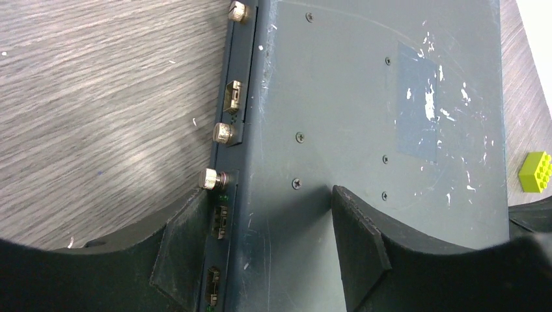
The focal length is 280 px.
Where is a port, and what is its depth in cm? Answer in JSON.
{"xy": [221, 209], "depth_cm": 13.5}
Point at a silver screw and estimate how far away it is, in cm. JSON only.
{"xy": [295, 183], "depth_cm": 14.3}
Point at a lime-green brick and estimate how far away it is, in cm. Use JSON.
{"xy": [535, 172], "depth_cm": 40.1}
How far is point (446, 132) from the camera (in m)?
0.225
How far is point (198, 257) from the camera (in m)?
0.118
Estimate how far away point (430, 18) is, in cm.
22.5
